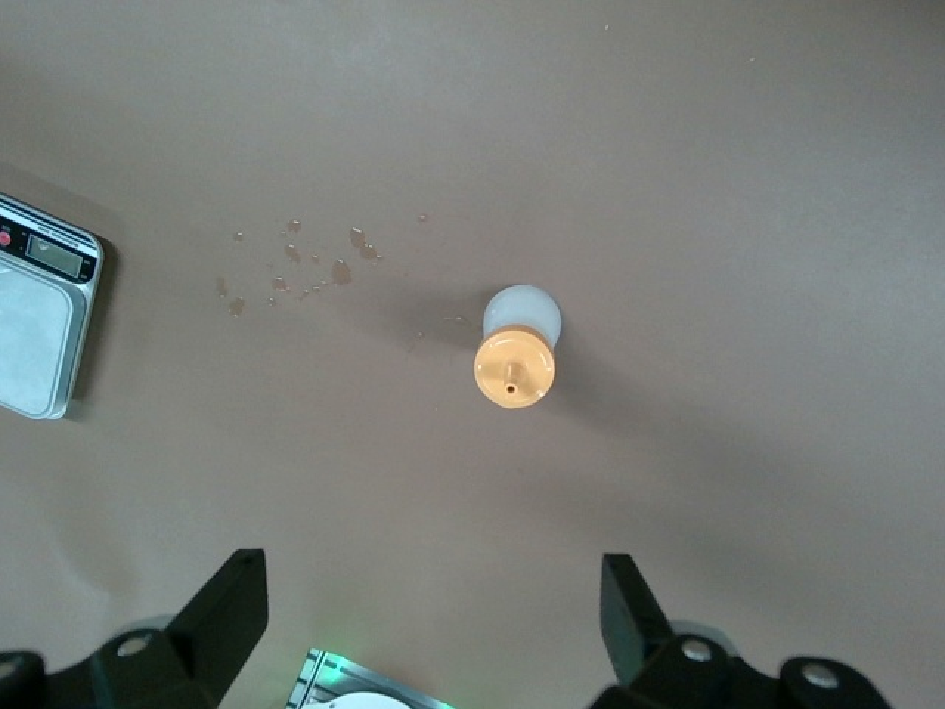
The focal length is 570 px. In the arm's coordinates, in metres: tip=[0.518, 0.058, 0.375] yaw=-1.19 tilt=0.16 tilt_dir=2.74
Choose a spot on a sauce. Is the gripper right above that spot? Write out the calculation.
Sauce: pixel (516, 353)
Where the gripper would land: (494, 372)
Error right in the image ≈ 0.014 m
Error up in the image ≈ 0.012 m
Image right, in the arm's axes = (cos(yaw), sin(yaw)) = (cos(-1.19), sin(-1.19)) = (0.372, -0.928)
Image up, in the arm's axes = (-sin(yaw), cos(yaw)) = (0.928, 0.372)
Move = error right × image right + error up × image up = 0.014 × (0.372, -0.928) + 0.012 × (0.928, 0.372) = (0.016, -0.009) m
Target = tip + move = (0.518, 0.058) + (0.016, -0.009) = (0.534, 0.049) m
Distance to move = √(0.016² + (-0.009)²) = 0.018 m
Lined up (within 0.02 m)? 0.018 < 0.02, so yes
